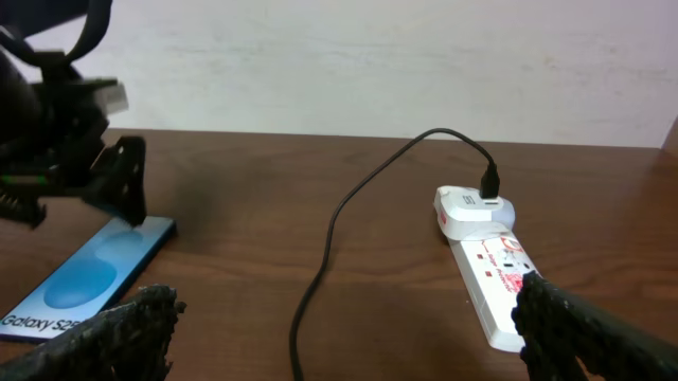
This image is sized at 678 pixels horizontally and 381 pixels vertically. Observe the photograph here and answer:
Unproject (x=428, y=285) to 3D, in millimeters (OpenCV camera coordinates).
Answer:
(86, 90, 321)

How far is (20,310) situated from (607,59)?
790mm

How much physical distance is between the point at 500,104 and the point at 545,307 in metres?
0.573

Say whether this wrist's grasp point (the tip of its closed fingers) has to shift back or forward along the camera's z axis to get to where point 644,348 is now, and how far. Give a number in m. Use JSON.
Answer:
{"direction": "back", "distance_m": 0.036}

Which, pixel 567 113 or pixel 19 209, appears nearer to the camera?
pixel 19 209

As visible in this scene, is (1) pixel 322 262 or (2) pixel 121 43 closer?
(1) pixel 322 262

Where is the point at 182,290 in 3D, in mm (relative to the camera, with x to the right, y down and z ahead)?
(-138, 92, 308)

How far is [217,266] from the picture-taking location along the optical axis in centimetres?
33.6

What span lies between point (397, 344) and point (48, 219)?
16.13 inches

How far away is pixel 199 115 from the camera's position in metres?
0.610

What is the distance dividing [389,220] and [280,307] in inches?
6.68

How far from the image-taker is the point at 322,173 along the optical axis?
49.9 cm

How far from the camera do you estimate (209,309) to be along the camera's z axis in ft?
0.956

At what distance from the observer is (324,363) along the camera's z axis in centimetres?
25.3

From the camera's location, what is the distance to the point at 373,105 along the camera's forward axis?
23.12 inches

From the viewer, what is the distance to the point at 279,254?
1.154 ft

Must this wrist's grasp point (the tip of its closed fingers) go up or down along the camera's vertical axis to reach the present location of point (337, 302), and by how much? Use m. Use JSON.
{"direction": "down", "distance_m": 0.065}

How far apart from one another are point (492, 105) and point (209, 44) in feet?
1.564

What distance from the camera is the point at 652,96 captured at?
56.3 cm

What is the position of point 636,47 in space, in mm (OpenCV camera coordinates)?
(463, -219, 526)

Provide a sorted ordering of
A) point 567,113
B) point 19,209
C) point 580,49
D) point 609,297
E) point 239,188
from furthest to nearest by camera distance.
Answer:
point 567,113
point 580,49
point 239,188
point 609,297
point 19,209

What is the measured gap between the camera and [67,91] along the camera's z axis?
0.254m

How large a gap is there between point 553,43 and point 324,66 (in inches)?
14.06

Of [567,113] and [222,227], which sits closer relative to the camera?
[222,227]

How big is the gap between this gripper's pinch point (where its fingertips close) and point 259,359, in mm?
193

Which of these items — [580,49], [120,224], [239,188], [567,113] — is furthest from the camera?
[567,113]

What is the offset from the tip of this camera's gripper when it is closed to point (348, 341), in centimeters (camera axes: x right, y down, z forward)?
(1.0, 8.5, 17.4)
